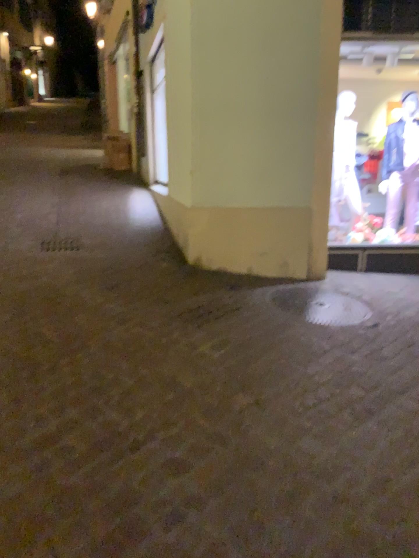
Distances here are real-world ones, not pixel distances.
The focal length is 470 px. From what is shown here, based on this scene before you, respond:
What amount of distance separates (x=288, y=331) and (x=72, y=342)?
1.33 m

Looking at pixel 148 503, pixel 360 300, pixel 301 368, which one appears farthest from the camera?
pixel 360 300

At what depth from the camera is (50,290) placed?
3.40 meters

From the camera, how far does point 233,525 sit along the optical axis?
1543mm

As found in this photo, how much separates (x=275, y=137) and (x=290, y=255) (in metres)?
1.00

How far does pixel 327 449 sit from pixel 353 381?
0.60 meters

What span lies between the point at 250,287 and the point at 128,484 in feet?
7.33

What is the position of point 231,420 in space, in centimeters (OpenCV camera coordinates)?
(10, 66, 207)

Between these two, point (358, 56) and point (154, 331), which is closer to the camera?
point (154, 331)

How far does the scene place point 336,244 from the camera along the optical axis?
4.67 m

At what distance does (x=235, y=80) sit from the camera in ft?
12.3

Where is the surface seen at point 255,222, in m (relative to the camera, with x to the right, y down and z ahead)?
(0.40, -0.43, 4.00)

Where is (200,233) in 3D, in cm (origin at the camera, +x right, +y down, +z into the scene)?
(-7, -34, 400)

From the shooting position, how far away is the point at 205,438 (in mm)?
1949

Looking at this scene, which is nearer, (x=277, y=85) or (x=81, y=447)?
(x=81, y=447)

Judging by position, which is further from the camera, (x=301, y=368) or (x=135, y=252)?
(x=135, y=252)

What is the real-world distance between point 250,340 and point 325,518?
1331mm

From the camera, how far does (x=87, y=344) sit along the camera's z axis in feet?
8.72

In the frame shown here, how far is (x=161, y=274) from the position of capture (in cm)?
384

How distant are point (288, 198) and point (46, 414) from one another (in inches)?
106

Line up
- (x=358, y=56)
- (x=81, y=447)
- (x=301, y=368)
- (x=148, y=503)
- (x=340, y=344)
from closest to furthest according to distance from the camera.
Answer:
1. (x=148, y=503)
2. (x=81, y=447)
3. (x=301, y=368)
4. (x=340, y=344)
5. (x=358, y=56)

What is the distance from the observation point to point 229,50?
370 cm

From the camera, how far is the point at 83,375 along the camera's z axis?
7.74ft
